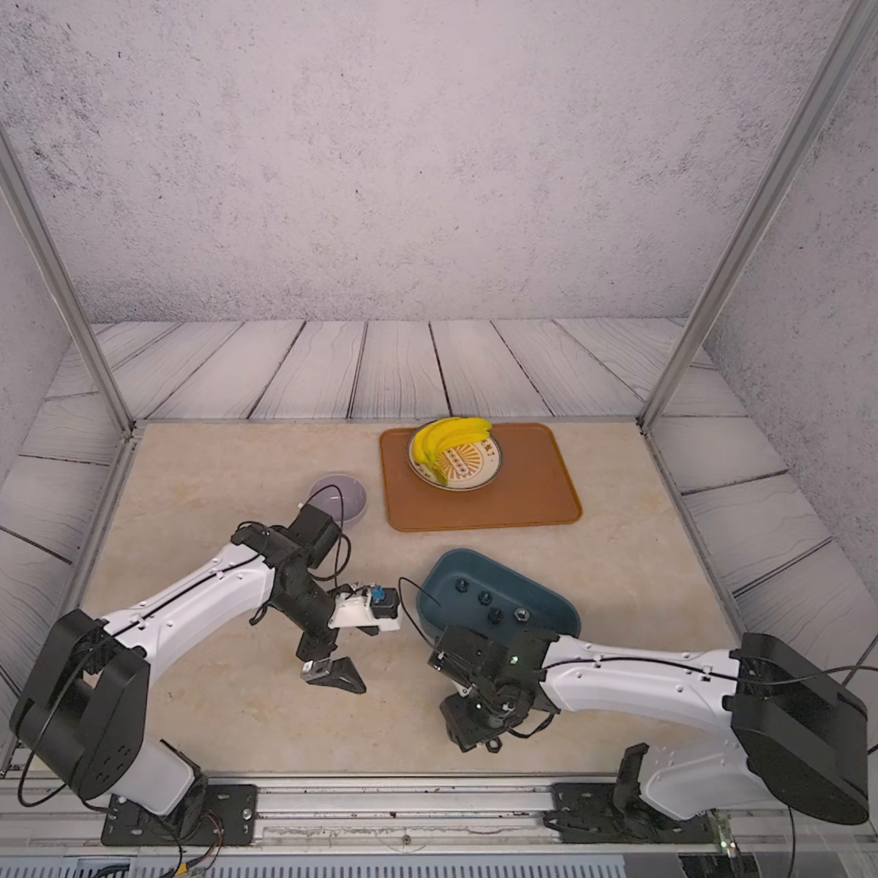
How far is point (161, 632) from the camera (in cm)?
47.8
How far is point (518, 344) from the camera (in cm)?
112.2
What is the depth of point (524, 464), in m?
1.138
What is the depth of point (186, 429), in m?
1.236
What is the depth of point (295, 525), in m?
0.704
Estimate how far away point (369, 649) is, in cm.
89.8
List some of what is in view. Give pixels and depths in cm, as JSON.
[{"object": "patterned plate", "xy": [459, 455], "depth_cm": 115.9}, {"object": "yellow banana bunch", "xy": [431, 439], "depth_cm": 111.6}, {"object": "brown rectangular mat", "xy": [533, 483], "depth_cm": 110.0}]
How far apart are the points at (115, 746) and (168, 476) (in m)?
0.763
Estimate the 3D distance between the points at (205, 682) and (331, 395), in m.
0.628
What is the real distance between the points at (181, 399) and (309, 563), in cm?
66.7
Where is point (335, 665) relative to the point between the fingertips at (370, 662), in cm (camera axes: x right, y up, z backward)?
-4.5, 2.5, 8.0
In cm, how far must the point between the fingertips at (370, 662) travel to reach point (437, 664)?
11.7
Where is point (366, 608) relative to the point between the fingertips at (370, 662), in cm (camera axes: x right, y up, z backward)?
-0.7, 9.7, 8.4
